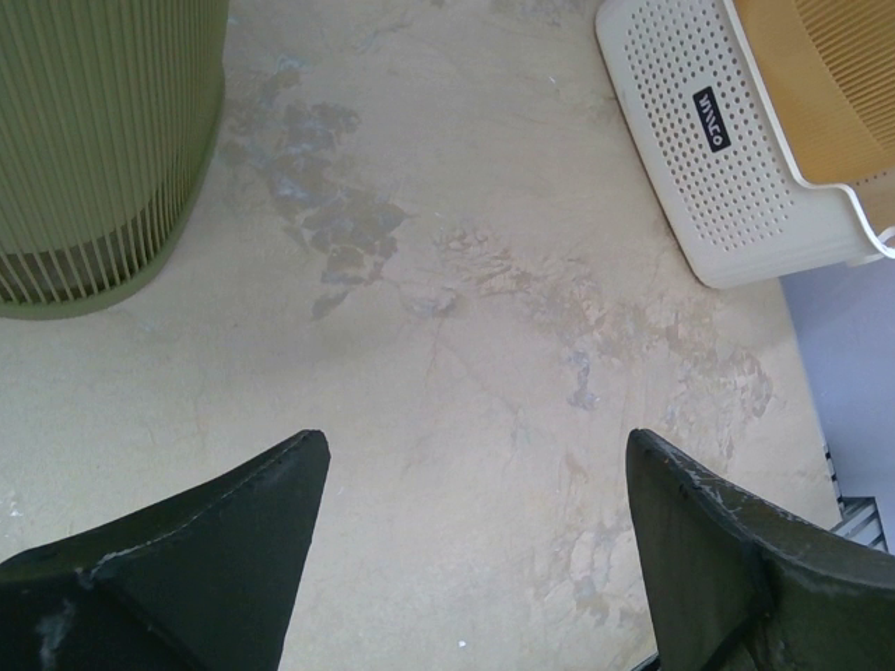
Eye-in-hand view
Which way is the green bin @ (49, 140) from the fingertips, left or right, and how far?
Left by 146 millimetres.

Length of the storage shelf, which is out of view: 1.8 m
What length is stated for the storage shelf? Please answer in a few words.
1.8 m

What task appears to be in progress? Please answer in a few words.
Possibly moving towards items; unclear

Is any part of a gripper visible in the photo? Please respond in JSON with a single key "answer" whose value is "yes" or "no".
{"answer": "yes"}

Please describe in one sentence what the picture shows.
Two dark gripper fingers extend over a worn, pale surface, with a ribbed green container at the upper left and a perforated white basket with a yellowish-orange interior at the upper right.

